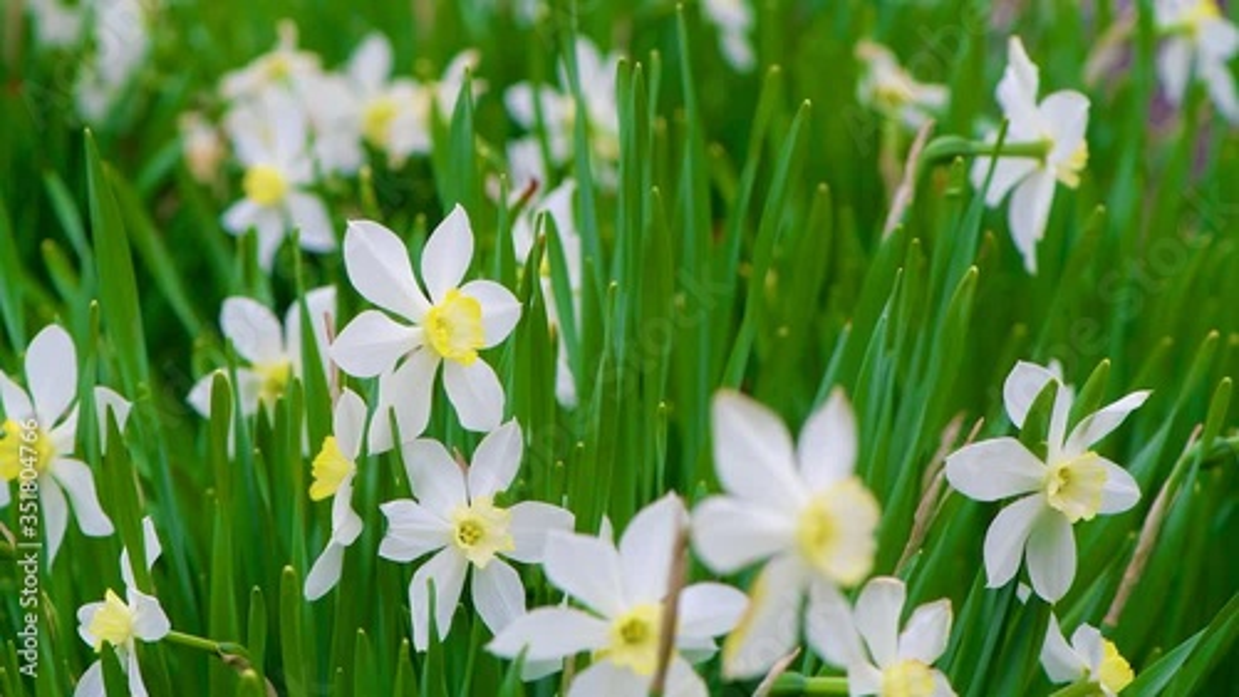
**Need the farther of the green flower stem at (809, 685) and the daffodil bloom facing camera at (784, 522) from the camera.**
The green flower stem.

**What's the camera depth reading for the yellow flower center at (838, 532) in m?**
0.618 meters.

**What's the length of the vector from the yellow flower center at (838, 532) to the white petal at (766, 621) in m?**
0.033 meters.

